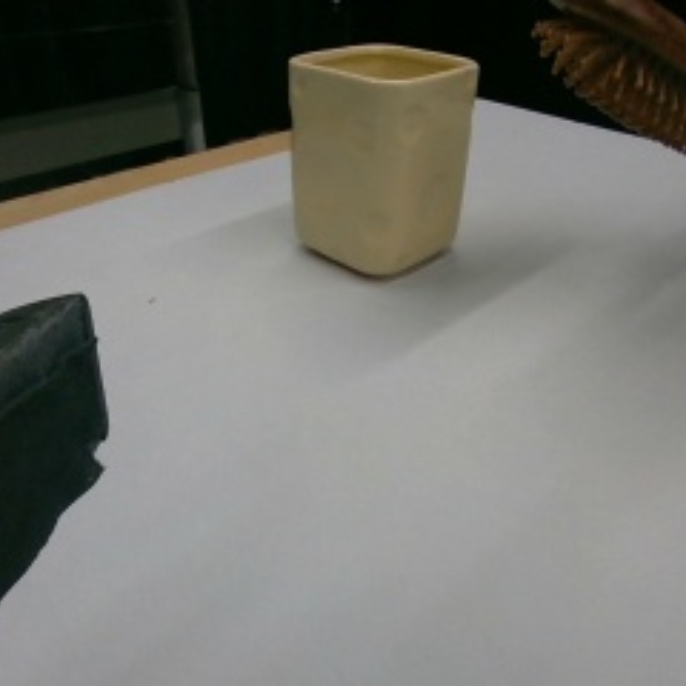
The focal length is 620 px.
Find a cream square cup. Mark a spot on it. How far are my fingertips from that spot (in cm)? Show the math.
Where the fingertips would meet: pixel (416, 378), depth ≈ 11.2 cm
Cream square cup: pixel (378, 95), depth ≈ 29.2 cm
Forward = object depth − fingertip depth = 29.2 − 11.2 = 18.0 cm
Right of the fingertips ≈ 0.0 cm
Down from the fingertips ≈ -12.3 cm
Straight-line distance = √(forward² + right² + down²) = √(18.0² + 0.0² + (-12.3)²) = 21.8 cm
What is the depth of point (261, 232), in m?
0.40
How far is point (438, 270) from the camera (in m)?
0.37
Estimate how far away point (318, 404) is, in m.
0.27
